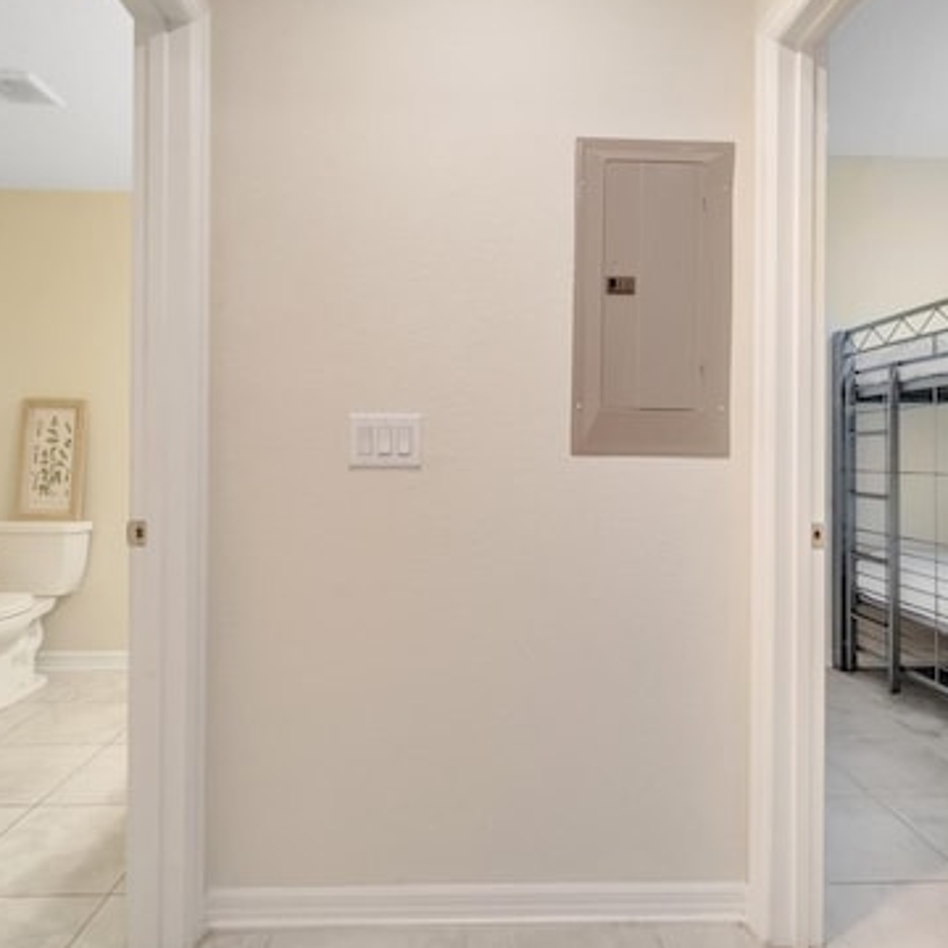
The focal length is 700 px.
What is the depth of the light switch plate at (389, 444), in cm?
160.0
